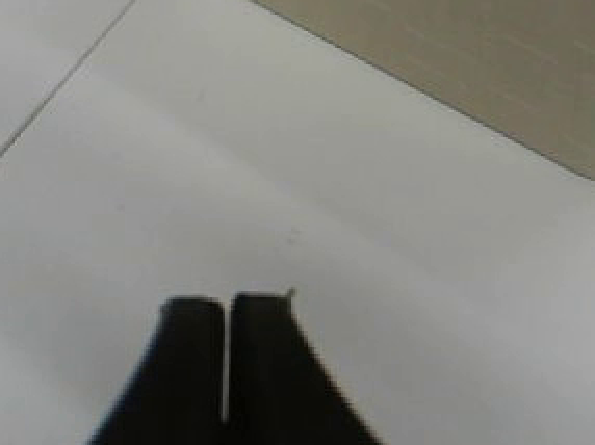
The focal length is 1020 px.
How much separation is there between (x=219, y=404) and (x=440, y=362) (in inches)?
17.97

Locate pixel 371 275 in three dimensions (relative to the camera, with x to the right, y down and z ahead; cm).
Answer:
(4.0, 2.8, 56.7)

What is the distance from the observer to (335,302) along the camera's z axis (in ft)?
1.850

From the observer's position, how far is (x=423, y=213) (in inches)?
22.73

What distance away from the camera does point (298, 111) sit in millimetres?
616

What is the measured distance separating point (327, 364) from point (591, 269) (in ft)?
0.476

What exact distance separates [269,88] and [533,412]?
238mm

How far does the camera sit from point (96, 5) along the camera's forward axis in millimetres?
673

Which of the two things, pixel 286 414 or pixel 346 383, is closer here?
pixel 286 414

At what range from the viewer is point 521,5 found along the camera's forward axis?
0.452 meters

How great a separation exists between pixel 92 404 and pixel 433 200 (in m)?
0.216

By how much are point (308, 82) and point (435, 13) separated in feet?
0.434

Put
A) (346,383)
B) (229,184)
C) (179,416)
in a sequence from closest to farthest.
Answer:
(179,416)
(346,383)
(229,184)

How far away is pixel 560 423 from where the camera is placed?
20.61 inches

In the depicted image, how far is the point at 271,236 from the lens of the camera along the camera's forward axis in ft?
1.919

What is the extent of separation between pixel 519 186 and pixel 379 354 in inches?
4.79

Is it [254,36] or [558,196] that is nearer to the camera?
[558,196]

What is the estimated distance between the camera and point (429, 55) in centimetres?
55.4

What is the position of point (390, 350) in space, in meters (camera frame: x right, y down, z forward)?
(0.047, 0.065, 0.549)

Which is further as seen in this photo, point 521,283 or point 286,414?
point 521,283

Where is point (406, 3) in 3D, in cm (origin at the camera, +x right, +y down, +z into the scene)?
(5.6, -11.1, 51.7)

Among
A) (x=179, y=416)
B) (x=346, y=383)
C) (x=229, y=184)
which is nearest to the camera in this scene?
(x=179, y=416)

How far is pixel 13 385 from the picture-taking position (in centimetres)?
57.0
